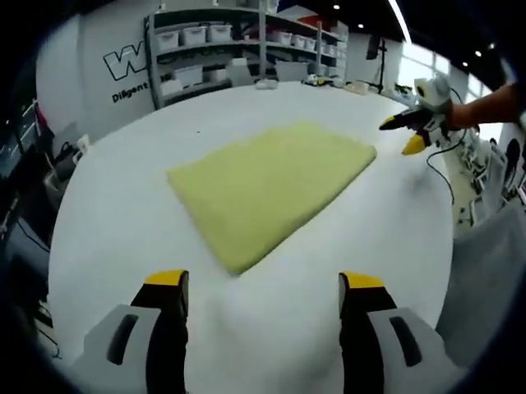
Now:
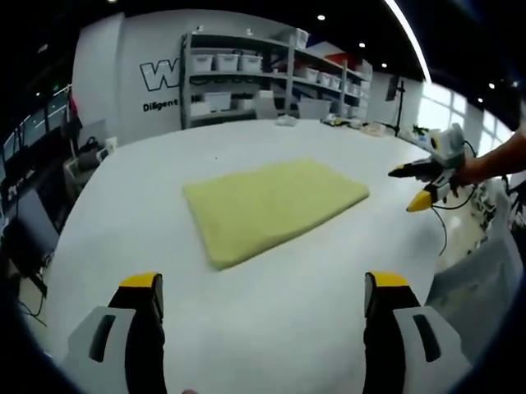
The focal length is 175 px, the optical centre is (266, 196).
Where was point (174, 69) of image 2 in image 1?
[139, 52]
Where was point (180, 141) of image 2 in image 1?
[155, 123]
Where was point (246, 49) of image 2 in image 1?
[213, 21]
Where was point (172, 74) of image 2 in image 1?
[137, 58]
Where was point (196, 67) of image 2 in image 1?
[162, 46]
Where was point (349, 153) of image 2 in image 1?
[341, 112]
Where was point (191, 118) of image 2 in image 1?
[164, 98]
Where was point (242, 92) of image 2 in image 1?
[213, 63]
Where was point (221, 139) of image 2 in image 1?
[200, 112]
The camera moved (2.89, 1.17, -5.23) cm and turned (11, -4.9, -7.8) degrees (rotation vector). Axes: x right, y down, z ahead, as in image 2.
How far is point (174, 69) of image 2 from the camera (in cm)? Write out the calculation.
In image 1: (139, 52)
Lens distortion: too large to triangulate
Depth by eye ≈ 171.5 cm
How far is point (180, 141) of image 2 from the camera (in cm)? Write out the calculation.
In image 1: (155, 123)
Lens distortion: too large to triangulate
Depth by eye ≈ 67.9 cm
